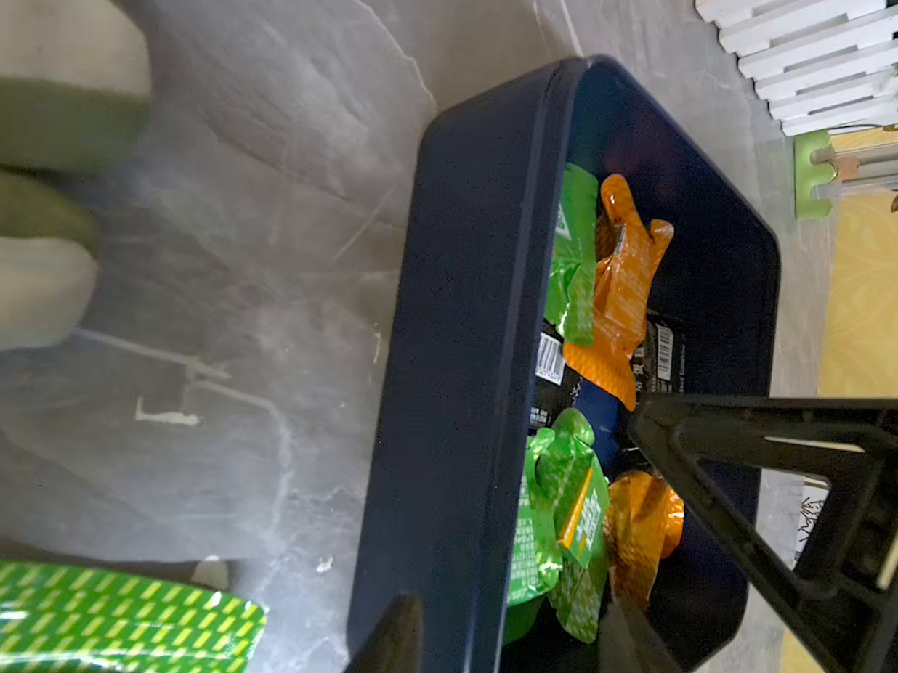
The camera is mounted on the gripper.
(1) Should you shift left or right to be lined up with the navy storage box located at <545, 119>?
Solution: Right
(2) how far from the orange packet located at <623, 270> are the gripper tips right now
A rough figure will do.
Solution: About 6 in
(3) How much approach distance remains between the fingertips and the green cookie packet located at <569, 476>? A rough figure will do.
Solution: About 3 in
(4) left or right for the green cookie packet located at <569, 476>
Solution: Right
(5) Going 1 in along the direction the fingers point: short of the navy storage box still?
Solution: Yes
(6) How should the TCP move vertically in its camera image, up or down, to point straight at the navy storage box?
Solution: Up
